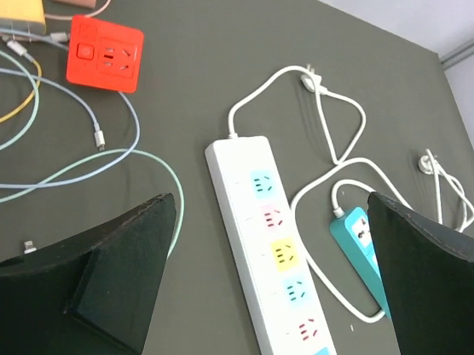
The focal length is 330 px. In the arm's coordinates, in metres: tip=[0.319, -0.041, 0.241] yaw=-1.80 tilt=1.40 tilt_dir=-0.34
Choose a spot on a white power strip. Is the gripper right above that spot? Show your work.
White power strip: pixel (289, 321)
Spot straight below the gripper: (145, 271)
Gap right in the picture ≈ 0.151 m
Gap up in the picture ≈ -0.040 m
Picture right, in the arm's axes = (cos(yaw), sin(yaw)) = (cos(-1.80), sin(-1.80)) = (-0.227, -0.974)
Picture up, in the arm's axes = (-sin(yaw), cos(yaw)) = (0.974, -0.227)
Move = gap right * picture right + gap up * picture up = 0.151 * (-0.227, -0.974) + (-0.040) * (0.974, -0.227) = (-0.073, -0.138) m
Target = tip + move = (0.319, -0.041) + (-0.073, -0.138) = (0.246, -0.179) m
Length of the move = sqrt((-0.073)^2 + (-0.138)^2) = 0.156 m
Lined up (within 0.02 m)? 0.156 >= 0.02, so no
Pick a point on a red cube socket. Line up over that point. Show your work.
Red cube socket: pixel (105, 51)
Spot straight below the gripper: (145, 271)
Gap right in the picture ≈ -0.087 m
Gap up in the picture ≈ 0.172 m
Picture right, in the arm's axes = (cos(yaw), sin(yaw)) = (cos(-1.80), sin(-1.80)) = (-0.227, -0.974)
Picture up, in the arm's axes = (-sin(yaw), cos(yaw)) = (0.974, -0.227)
Move = gap right * picture right + gap up * picture up = -0.087 * (-0.227, -0.974) + 0.172 * (0.974, -0.227) = (0.187, 0.046) m
Target = tip + move = (0.319, -0.041) + (0.187, 0.046) = (0.506, 0.005) m
Length of the move = sqrt(0.187^2 + 0.046^2) = 0.193 m
Lined up already (within 0.02 m)? 0.193 >= 0.02, so no
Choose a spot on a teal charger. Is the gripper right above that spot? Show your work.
Teal charger: pixel (349, 230)
Spot straight below the gripper: (145, 271)
Gap right in the picture ≈ 0.250 m
Gap up in the picture ≈ 0.074 m
Picture right, in the arm's axes = (cos(yaw), sin(yaw)) = (cos(-1.80), sin(-1.80)) = (-0.227, -0.974)
Picture up, in the arm's axes = (-sin(yaw), cos(yaw)) = (0.974, -0.227)
Move = gap right * picture right + gap up * picture up = 0.250 * (-0.227, -0.974) + 0.074 * (0.974, -0.227) = (0.015, -0.260) m
Target = tip + move = (0.319, -0.041) + (0.015, -0.260) = (0.334, -0.301) m
Length of the move = sqrt(0.015^2 + (-0.260)^2) = 0.260 m
Lined up (within 0.02 m)? 0.260 >= 0.02, so no
